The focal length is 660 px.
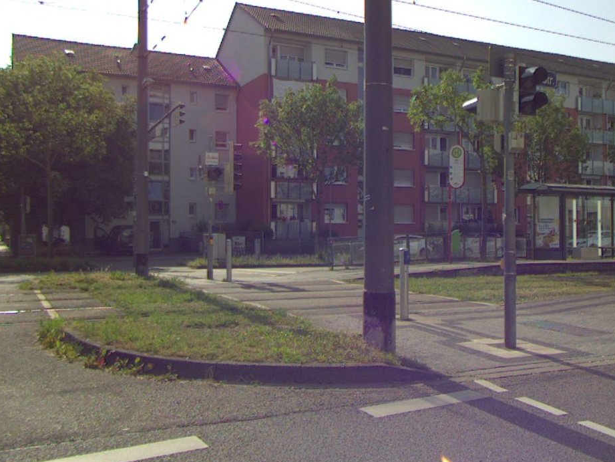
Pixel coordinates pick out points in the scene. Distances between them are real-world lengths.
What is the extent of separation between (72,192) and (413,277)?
87.8 feet

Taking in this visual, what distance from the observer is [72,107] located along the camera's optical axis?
107ft

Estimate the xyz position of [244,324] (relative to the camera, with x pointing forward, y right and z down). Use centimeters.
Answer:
(898, -86, 122)

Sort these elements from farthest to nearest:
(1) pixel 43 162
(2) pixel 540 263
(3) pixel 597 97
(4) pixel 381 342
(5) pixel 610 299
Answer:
(3) pixel 597 97, (1) pixel 43 162, (2) pixel 540 263, (5) pixel 610 299, (4) pixel 381 342

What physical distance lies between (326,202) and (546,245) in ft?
68.6

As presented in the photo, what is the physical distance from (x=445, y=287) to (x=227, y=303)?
4.90 m

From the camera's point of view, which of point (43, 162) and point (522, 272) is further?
point (43, 162)

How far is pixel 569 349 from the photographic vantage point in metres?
7.58

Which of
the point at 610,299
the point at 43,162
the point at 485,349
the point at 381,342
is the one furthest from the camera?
the point at 43,162

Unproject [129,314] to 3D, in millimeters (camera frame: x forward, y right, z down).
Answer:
(9897, -2656, 1194)

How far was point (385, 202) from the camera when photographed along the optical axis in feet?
22.5

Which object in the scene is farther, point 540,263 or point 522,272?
point 540,263

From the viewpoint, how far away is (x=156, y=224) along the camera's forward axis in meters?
46.4

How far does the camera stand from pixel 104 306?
36.1 feet

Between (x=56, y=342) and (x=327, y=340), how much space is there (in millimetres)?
3127

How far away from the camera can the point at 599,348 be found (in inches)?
304

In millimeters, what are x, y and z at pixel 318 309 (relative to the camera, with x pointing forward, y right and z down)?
(10615, 191, 1212)

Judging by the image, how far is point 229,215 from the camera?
48.6m

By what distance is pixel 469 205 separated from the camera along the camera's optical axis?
5310 cm

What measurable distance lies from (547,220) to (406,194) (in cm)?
2580

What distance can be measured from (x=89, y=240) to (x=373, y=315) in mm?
40559

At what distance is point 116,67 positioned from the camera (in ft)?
147

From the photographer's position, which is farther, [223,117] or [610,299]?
[223,117]
